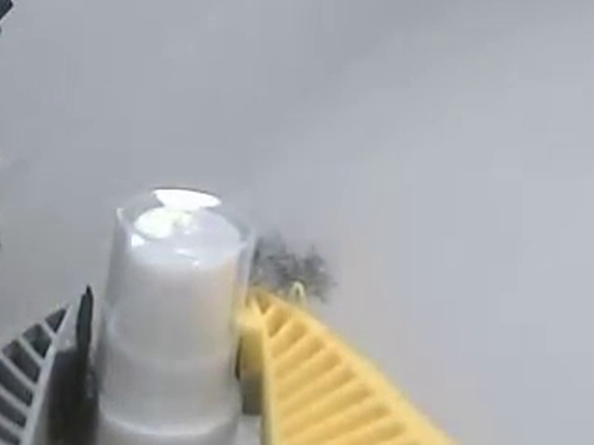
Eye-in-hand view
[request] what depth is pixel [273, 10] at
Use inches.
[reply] 72.1
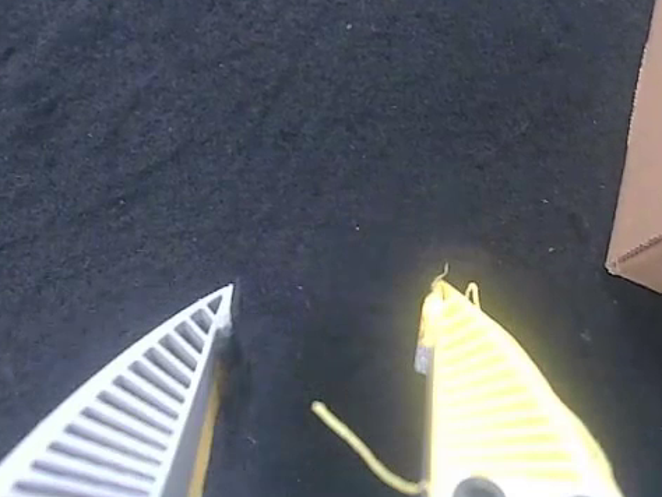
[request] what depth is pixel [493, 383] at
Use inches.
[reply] 4.1
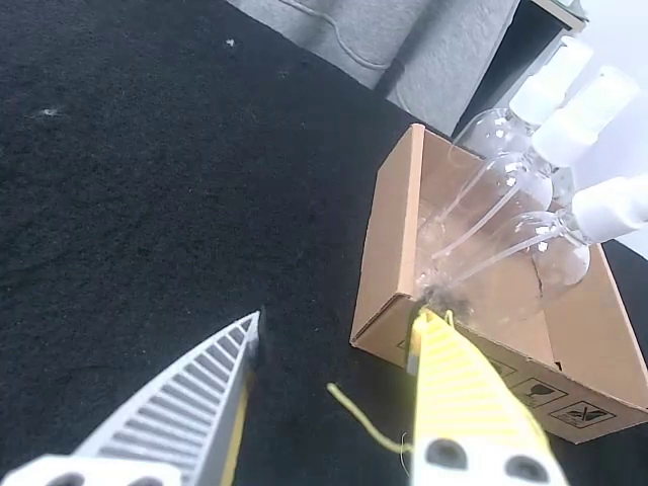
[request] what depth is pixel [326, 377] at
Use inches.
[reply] 8.5
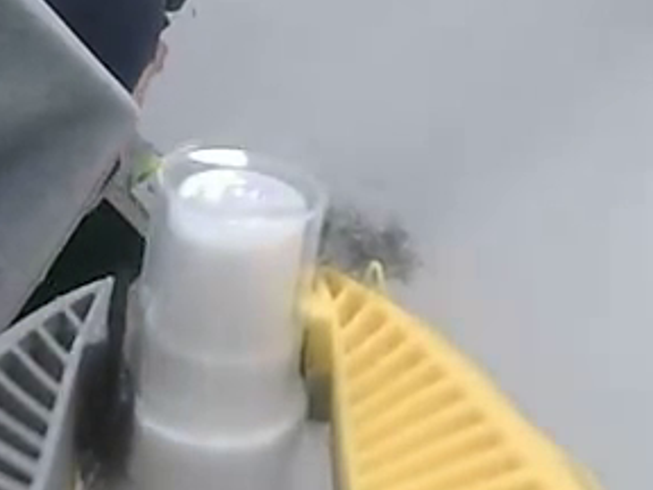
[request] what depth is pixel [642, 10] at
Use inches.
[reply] 69.0
